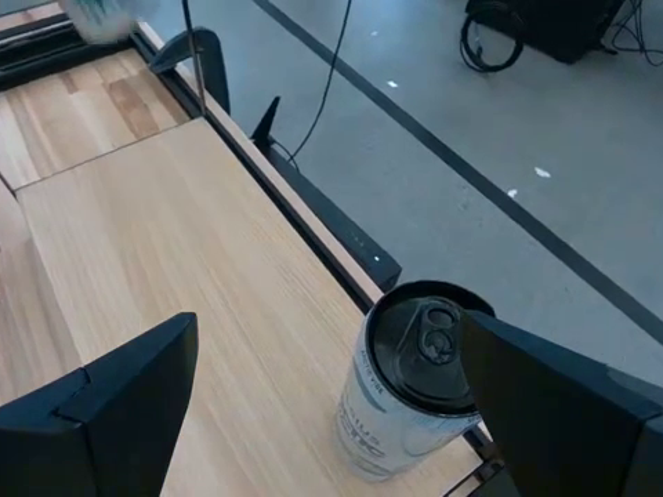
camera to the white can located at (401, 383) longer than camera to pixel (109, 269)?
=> no
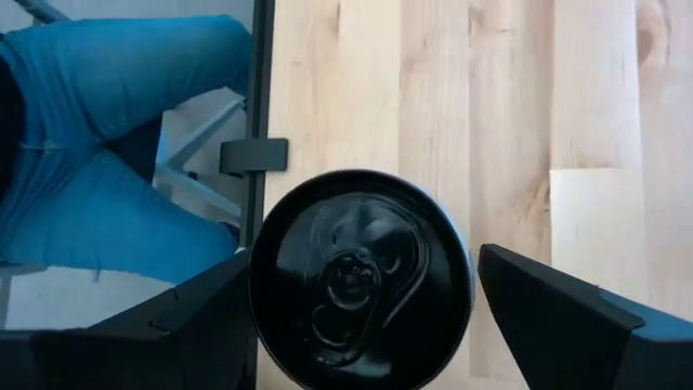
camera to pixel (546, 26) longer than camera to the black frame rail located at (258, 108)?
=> no
